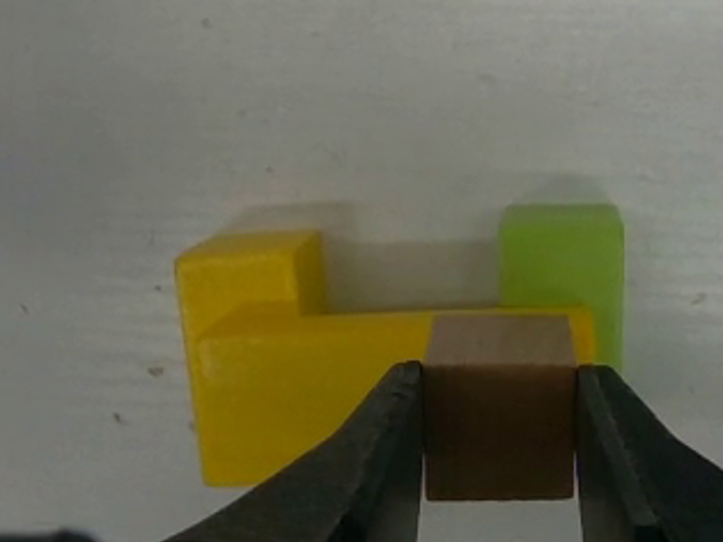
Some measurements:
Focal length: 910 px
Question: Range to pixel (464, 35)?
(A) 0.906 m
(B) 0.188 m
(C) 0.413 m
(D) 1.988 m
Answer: B

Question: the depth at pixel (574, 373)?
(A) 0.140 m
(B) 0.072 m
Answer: A

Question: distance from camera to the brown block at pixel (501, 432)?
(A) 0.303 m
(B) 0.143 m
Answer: B

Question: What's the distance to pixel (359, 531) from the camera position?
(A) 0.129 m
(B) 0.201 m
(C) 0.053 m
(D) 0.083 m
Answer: D

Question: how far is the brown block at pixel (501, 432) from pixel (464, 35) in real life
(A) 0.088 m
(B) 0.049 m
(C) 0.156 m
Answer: A

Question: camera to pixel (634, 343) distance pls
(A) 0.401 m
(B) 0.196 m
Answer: B

